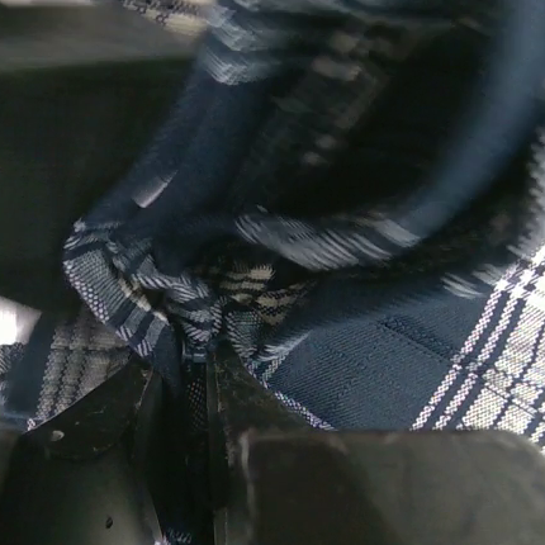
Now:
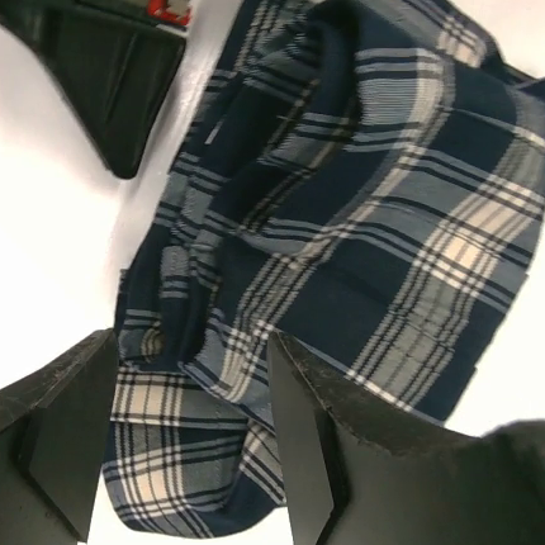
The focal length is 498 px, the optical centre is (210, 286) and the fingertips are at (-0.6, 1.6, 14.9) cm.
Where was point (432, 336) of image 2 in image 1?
[528, 406]
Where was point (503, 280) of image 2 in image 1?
out of view
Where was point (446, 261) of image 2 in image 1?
out of view
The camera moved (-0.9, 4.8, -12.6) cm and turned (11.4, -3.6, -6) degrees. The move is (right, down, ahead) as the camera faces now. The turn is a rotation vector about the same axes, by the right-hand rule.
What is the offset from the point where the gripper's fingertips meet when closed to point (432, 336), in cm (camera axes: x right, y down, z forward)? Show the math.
Same point in image 1: (528, 406)
Lens distortion: small
With the camera's turn undone = (528, 406) rotated by (-11.4, 3.6, 6) degrees = (581, 566)
Shift in y = 566 − 336 = 230 px
Pixels from centre = 566 − 286 = 280 px
Depth = (focal length × move down − pixels from centre × move ahead) / shift = (498 × 4.8 − 280 × (-12.6)) / 230 = (2390.4 − (-3528)) / 230 = 5918.4 / 230 = 25.7 cm
Right of the camera = (x − centre x) × depth / focal length = (432 − 210) × 25.7 / 498 = 11.5 cm
Down from the camera = (y − centre y) × depth / focal length = (336 − 286) × 25.7 / 498 = 2.6 cm
From the fingertips = (right, down, depth) − fingertips = (11.5, 2.6, 25.7) − (-0.6, 1.6, 14.9) = (12.1, 1.0, 10.8) cm
Between the fingers? no
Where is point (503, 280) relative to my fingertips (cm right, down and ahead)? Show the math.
Same point in image 1: out of view, so can't triangulate
Depth ≈ 25.6 cm
Right of the camera ≈ 15.3 cm
Down from the camera ≈ -0.3 cm
From the fingertips = (right, down, depth) − fingertips = (15.3, -0.3, 25.6) − (-0.6, 1.6, 14.9) = (15.9, -1.9, 10.7) cm
Between the fingers? no
